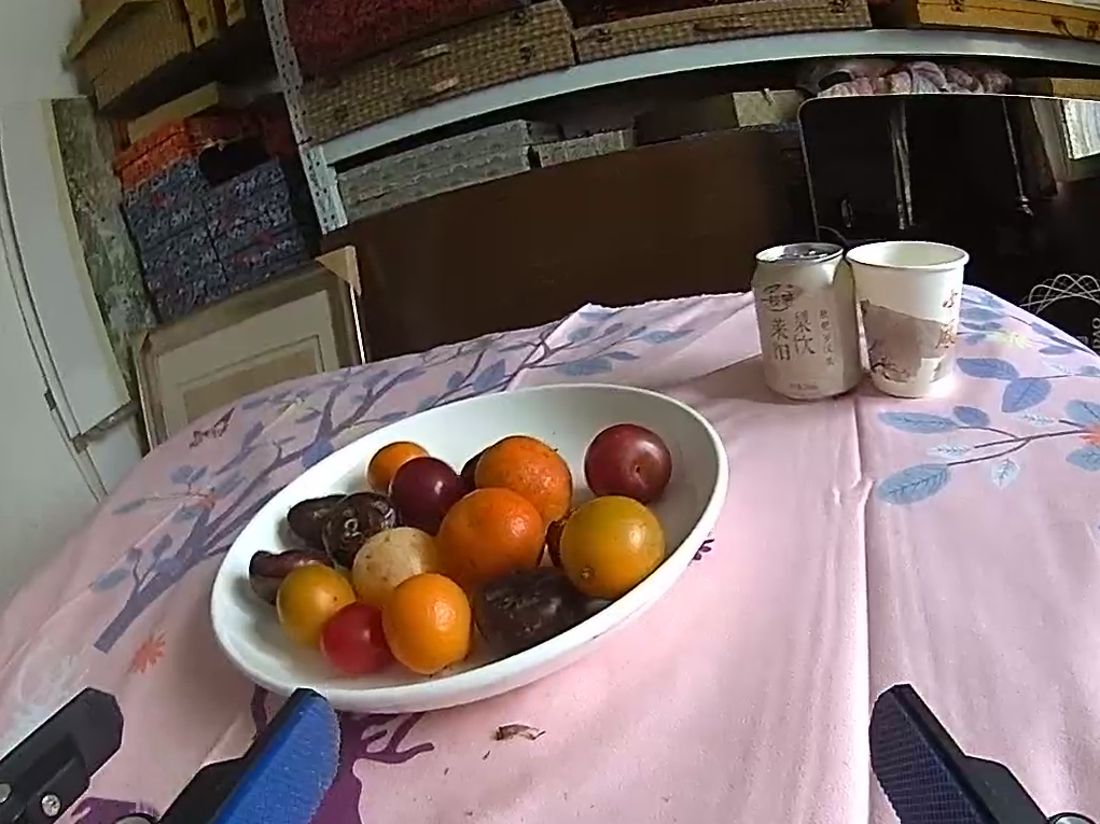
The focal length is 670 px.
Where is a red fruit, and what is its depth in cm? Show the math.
Position in the image: (628, 460)
Edge pixels: (585, 456), (671, 468)
Span in pixels = √((671 - 585)² + (468 - 456)²) = 87 px
True span ≈ 4.1 cm
Depth = focal length · true span / span in pixels = 670 · 4.1 / 87 = 31.6 cm
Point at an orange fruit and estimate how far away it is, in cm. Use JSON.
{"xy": [425, 616], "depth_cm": 23.1}
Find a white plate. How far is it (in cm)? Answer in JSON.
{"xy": [568, 417], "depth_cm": 39.6}
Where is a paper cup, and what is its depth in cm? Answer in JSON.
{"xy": [909, 280], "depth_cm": 32.2}
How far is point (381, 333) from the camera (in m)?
1.24
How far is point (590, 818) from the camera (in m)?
0.19
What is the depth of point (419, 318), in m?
1.22
